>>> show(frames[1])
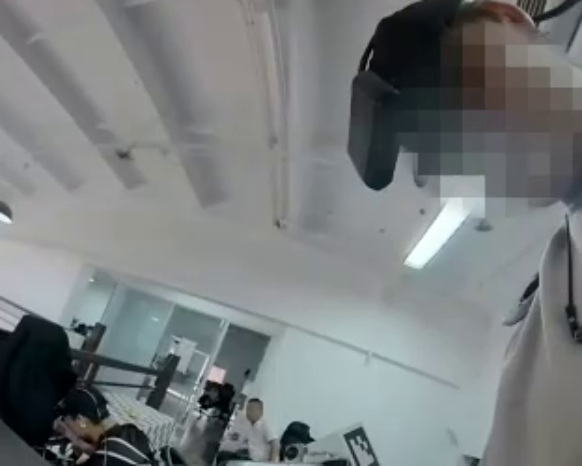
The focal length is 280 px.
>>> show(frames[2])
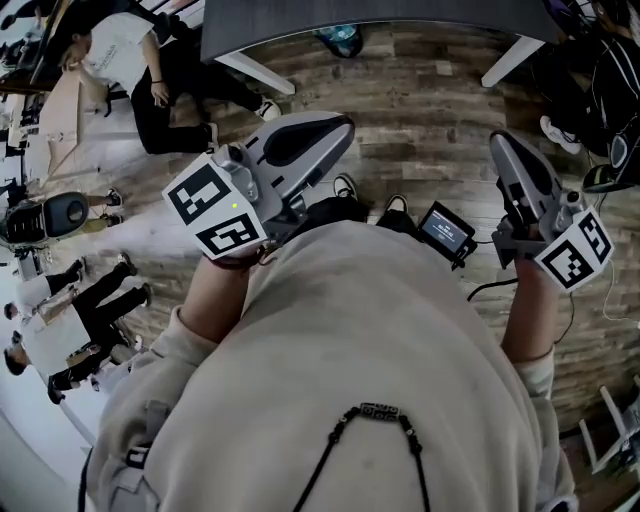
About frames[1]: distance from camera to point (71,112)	292 centimetres
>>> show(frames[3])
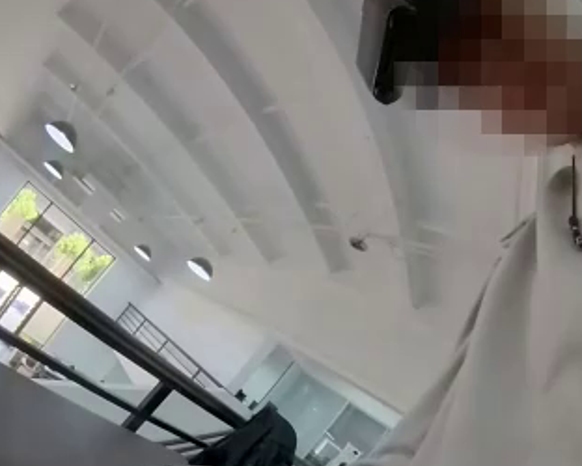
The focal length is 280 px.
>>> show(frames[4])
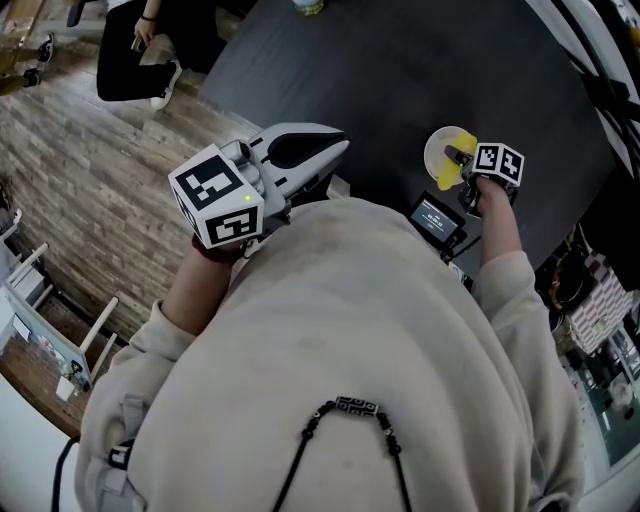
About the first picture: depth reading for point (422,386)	318 centimetres
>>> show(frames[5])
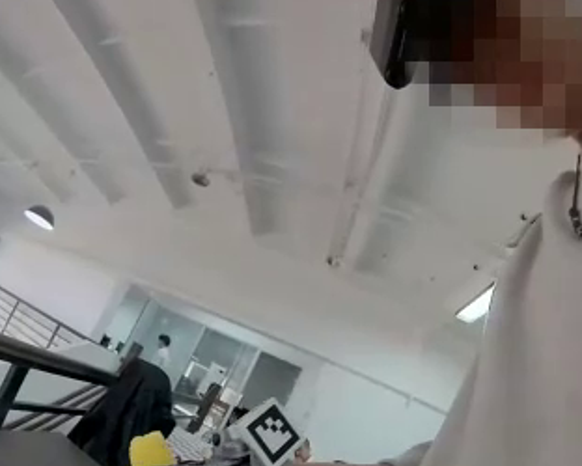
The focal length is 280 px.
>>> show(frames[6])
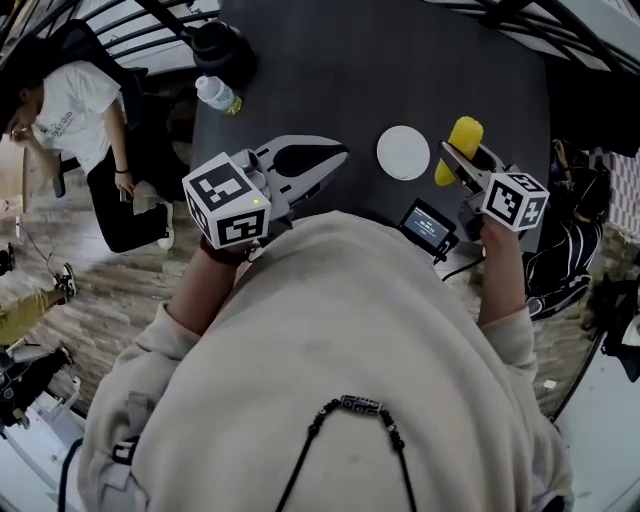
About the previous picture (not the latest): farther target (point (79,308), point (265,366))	Point (265,366)
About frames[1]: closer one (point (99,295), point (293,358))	Point (293,358)
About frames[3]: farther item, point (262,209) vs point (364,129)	Point (262,209)
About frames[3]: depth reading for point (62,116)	460 centimetres
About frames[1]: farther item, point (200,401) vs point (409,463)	Point (200,401)
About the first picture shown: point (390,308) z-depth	366 centimetres
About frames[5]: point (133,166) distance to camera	399 centimetres
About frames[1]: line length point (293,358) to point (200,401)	230 centimetres
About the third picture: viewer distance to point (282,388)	513 centimetres
